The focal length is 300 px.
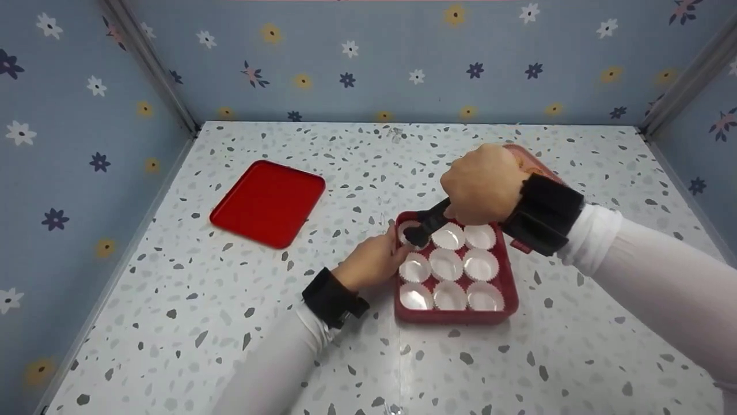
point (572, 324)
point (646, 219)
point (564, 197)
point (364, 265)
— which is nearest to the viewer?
point (564, 197)

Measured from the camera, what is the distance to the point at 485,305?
481mm

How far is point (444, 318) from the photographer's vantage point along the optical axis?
1.594 feet

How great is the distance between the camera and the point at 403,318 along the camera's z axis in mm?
494

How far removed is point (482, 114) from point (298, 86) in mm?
469

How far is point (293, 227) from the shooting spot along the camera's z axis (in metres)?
0.604

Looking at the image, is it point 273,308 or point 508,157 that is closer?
point 508,157

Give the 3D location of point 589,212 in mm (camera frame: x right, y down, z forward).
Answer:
(191, 1, 273)

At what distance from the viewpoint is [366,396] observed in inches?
17.19

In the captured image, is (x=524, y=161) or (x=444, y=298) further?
(x=524, y=161)

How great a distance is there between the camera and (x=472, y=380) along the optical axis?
447mm

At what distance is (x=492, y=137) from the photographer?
747mm

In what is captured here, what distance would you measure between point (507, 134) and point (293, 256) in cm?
58.1

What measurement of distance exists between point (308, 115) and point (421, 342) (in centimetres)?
61.3

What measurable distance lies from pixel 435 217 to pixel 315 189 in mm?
302

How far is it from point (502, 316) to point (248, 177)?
1.877 ft

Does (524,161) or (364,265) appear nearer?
(364,265)

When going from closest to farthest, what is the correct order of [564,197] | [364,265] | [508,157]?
1. [564,197]
2. [508,157]
3. [364,265]

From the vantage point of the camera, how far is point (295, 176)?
2.226ft

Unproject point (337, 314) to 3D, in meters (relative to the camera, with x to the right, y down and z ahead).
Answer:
(-0.054, 0.139, 0.411)

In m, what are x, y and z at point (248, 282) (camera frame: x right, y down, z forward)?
(-0.230, 0.126, 0.542)

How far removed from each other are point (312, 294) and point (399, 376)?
0.184 m

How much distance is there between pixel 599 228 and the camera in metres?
0.264
